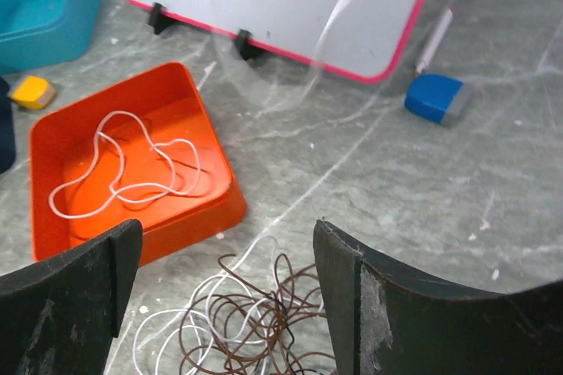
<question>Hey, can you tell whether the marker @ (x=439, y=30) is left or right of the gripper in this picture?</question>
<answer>Right.</answer>
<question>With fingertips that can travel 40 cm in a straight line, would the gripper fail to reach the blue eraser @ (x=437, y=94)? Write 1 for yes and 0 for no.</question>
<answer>0</answer>
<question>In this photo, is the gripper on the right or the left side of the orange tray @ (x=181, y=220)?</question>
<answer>Right.</answer>
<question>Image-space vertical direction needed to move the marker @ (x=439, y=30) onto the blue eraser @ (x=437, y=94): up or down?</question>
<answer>Down.</answer>
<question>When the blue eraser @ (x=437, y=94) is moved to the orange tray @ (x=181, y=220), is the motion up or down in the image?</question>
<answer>Down.</answer>
